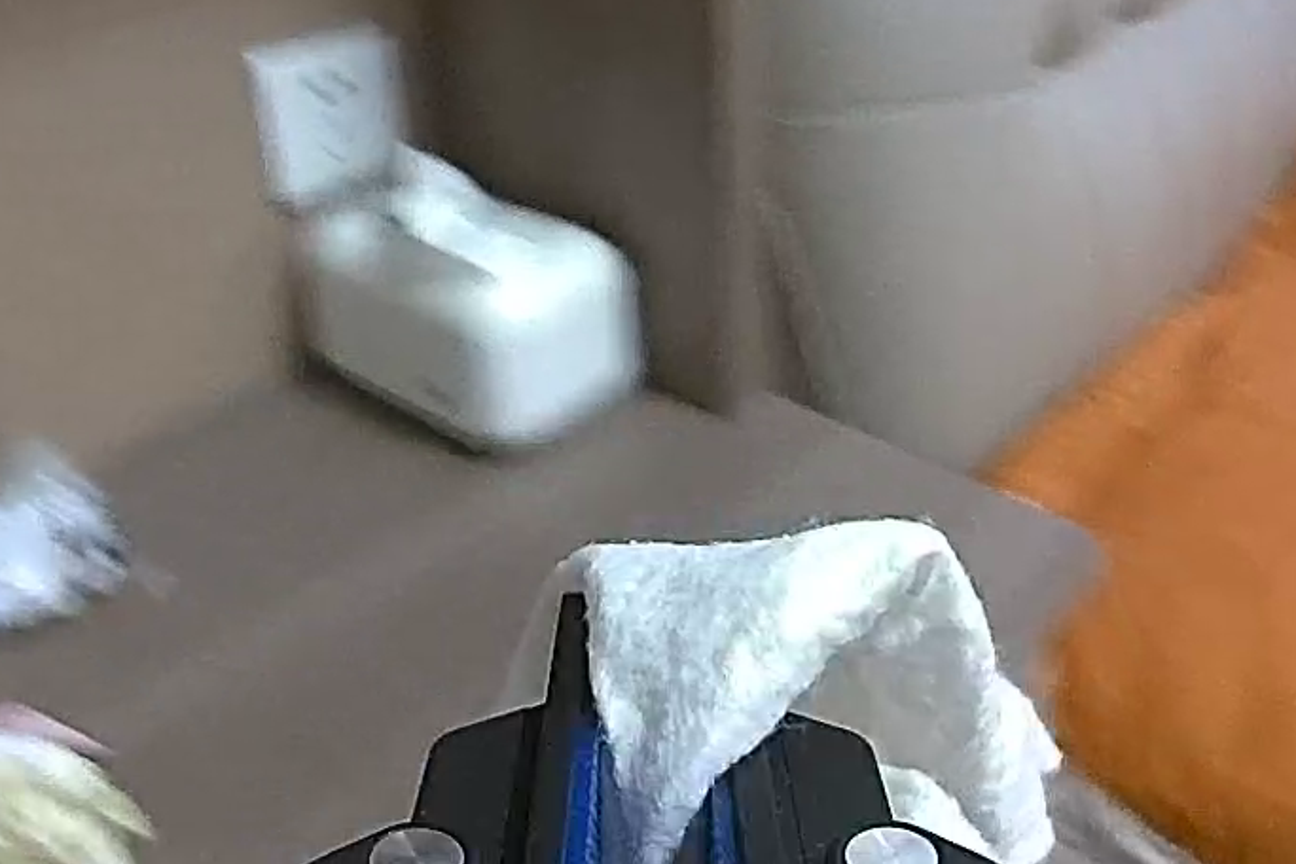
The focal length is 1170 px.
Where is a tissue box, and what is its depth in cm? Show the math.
Location: (499, 326)
Edge pixels: (467, 219), (478, 448)
Span in the image = √((478 - 467)² + (448 - 219)²) = 229 px
Actual span ≈ 11.4 cm
Depth = focal length × actual span / span in the image = 1170 × 11.4 / 229 = 58.2 cm
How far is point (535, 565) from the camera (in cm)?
51.6
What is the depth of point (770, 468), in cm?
56.9
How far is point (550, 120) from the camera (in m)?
0.610
